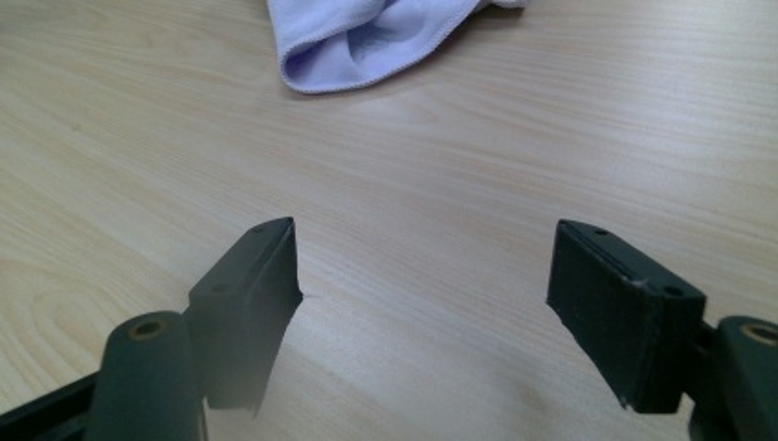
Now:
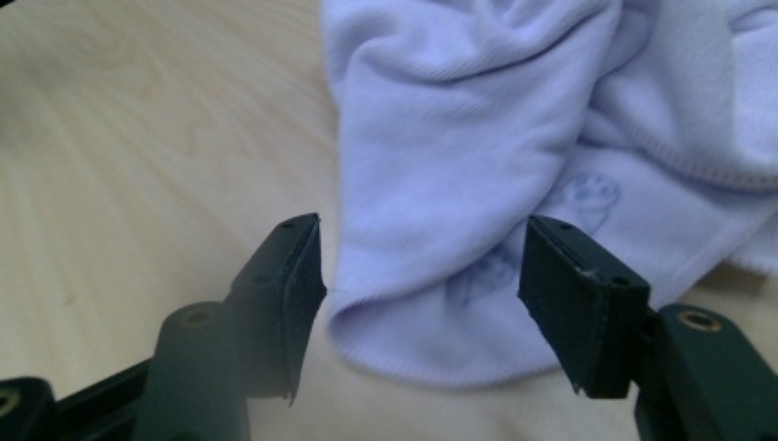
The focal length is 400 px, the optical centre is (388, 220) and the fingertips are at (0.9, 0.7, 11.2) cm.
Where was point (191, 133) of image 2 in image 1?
[146, 37]
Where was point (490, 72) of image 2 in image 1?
out of view
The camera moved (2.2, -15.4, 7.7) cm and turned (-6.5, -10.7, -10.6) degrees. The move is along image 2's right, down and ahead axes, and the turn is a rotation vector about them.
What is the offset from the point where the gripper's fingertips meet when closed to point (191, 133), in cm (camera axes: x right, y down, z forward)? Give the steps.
Same point in image 1: (146, 37)
Lens distortion: small
Without the rotation = (146, 37) rotated by (6.5, 10.7, 10.6) degrees = (266, -38)
Shift in y = -38 - 133 = -171 px
Pixels from centre = -38 - 220 = -258 px
Depth = (focal length * move down - pixels from centre * move ahead) / shift = (400 * (-15.4) - (-258) * 7.7) / (-171) = (-6160 - (-1986.6)) / (-171) = -4173.4 / (-171) = 24.4 cm
Right of the camera = (x - centre x) * depth / focal length = (191 - 388) * 24.4 / 400 = -12.0 cm
Down from the camera = (y - centre y) * depth / focal length = (133 - 220) * 24.4 / 400 = -5.3 cm
From the fingertips = (right, down, depth) - fingertips = (-12.0, -5.3, 24.4) - (0.9, 0.7, 11.2) = (-12.9, -6.0, 13.2) cm
Between the fingers? no
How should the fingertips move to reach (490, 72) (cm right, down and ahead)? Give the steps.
Same point in image 1: out of view, so can't triangulate
Depth: about 16.3 cm
Right of the camera = (x - centre x) * depth / focal length = (490 - 388) * 16.3 / 400 = 4.2 cm
Down from the camera = (y - centre y) * depth / focal length = (72 - 220) * 16.3 / 400 = -6.0 cm
From the fingertips = (right, down, depth) - fingertips = (4.2, -6.0, 16.3) - (0.9, 0.7, 11.2) = (3.3, -6.7, 5.1) cm
Between the fingers? no
